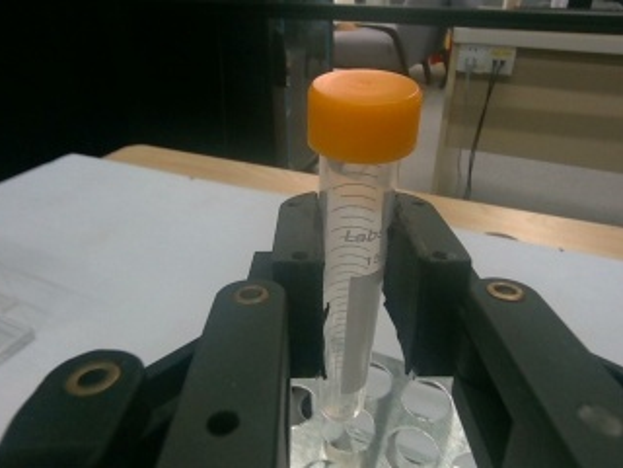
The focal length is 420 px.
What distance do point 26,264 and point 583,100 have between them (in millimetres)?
1470

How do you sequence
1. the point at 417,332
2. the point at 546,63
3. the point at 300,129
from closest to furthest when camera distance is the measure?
the point at 417,332 < the point at 546,63 < the point at 300,129

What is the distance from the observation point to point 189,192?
1.584ft

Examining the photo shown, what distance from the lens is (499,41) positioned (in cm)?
130.1

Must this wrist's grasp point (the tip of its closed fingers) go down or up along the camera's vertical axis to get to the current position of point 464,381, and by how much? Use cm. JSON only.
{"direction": "down", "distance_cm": 2.1}

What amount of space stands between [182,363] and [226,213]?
1.236ft

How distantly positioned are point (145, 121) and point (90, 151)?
227 mm

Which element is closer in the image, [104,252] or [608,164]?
[104,252]

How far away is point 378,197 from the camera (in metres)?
0.085

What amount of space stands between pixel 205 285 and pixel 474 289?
0.963 ft

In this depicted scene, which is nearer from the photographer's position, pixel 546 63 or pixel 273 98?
pixel 546 63

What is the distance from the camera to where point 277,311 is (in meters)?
0.069

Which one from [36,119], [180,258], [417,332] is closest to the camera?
[417,332]

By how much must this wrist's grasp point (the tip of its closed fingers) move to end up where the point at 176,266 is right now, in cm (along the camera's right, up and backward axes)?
(-12.7, -2.1, -25.3)

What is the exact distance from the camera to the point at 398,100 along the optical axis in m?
0.072

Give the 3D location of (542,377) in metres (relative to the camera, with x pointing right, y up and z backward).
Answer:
(0.030, -0.018, -0.054)

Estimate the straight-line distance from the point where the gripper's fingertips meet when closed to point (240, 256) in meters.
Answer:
0.272

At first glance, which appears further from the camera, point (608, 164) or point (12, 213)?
point (608, 164)

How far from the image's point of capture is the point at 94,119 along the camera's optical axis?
116.8 centimetres

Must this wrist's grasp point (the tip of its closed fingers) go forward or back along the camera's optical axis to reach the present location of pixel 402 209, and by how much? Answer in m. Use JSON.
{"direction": "back", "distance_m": 0.017}

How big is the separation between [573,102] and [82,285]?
4.718ft

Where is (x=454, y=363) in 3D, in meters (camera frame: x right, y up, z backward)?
(0.028, -0.025, -0.081)

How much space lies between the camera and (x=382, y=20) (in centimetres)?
101.9

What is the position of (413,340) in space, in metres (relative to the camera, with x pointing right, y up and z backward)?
(0.020, -0.020, -0.080)

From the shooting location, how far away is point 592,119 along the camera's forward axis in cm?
127.8

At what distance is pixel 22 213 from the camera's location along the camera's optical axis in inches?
17.49

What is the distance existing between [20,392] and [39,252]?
16.4cm
